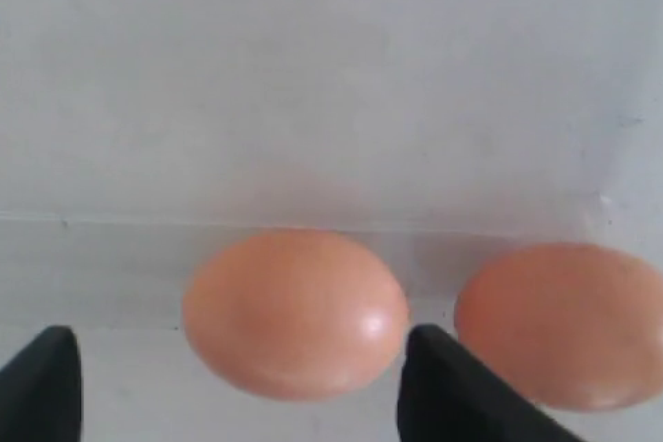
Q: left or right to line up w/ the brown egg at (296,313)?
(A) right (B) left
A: A
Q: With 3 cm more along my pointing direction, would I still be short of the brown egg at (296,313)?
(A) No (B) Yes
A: B
